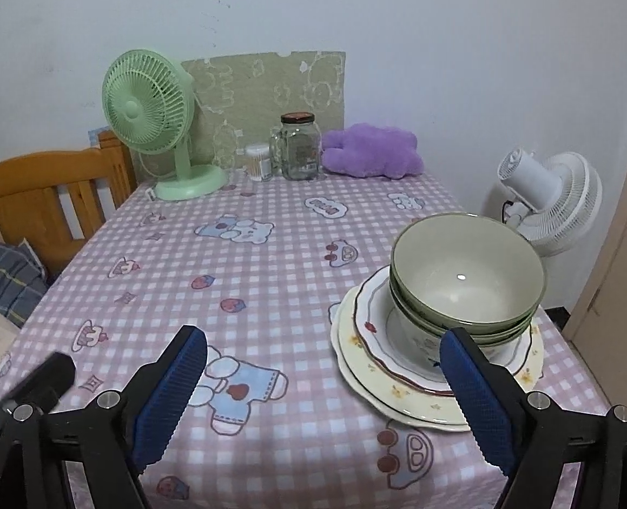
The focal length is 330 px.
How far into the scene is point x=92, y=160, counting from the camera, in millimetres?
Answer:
727
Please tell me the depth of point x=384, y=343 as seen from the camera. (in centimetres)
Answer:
28.4
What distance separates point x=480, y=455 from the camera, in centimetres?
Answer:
21.9
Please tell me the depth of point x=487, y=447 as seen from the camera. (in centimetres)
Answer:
7.2
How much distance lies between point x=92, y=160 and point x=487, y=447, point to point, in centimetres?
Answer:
96.6
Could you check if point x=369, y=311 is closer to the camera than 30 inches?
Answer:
yes
